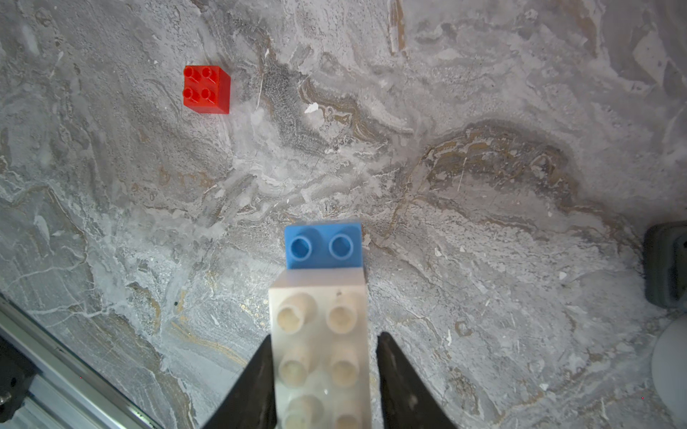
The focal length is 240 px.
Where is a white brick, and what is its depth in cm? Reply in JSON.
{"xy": [322, 346], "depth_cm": 7.6}
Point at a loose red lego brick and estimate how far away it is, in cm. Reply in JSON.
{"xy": [206, 89], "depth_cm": 20.1}
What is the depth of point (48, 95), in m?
0.247
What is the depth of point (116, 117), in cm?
23.8
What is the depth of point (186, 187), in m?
0.232
